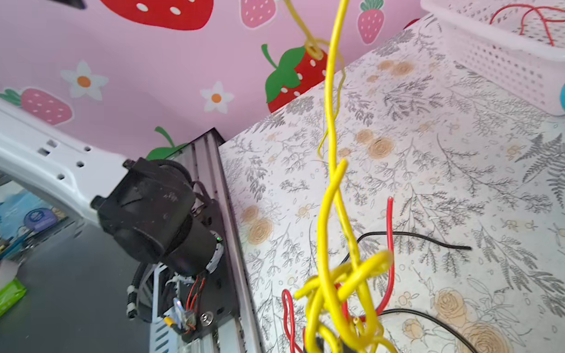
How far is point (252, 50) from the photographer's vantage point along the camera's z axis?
616 millimetres

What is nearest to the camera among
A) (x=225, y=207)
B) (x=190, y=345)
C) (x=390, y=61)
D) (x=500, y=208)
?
(x=500, y=208)

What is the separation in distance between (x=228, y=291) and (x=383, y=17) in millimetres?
593

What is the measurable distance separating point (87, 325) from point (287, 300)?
1.007 ft

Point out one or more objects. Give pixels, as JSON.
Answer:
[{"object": "yellow knot", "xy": [354, 276]}]

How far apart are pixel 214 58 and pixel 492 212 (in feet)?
1.73

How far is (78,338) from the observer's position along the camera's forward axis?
46.2cm

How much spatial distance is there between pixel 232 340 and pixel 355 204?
202mm

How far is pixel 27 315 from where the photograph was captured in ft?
1.81

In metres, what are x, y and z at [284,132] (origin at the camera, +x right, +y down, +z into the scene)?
(0.007, -0.075, 0.560)

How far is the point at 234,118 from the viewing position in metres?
0.69

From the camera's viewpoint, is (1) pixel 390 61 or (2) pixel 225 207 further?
(1) pixel 390 61

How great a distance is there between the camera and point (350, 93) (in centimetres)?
53.8

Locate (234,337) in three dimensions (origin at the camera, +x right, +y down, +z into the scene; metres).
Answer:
(-0.050, 0.166, 0.347)

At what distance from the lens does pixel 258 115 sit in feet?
2.27

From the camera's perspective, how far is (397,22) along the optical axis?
0.65 meters

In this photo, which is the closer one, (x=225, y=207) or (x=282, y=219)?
(x=282, y=219)

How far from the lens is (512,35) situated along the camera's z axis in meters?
0.28
